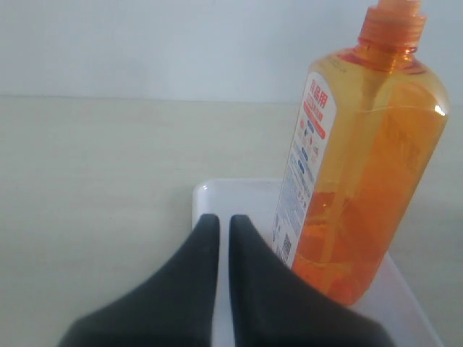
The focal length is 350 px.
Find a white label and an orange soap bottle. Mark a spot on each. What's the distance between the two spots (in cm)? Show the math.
White label: pixel (304, 159), depth ≈ 27.5 cm
Orange soap bottle: pixel (368, 181), depth ≈ 24.6 cm
Gap across the image ≈ 4.1 cm
Depth gap = 27.5 - 24.6 = 2.9 cm
Distance = sqrt(gap across the image^2 + depth gap^2) = sqrt(4.1^2 + 2.9^2) = 5.0 cm
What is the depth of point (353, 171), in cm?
24.2
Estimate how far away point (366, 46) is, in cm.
23.2
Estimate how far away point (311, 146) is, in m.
0.262
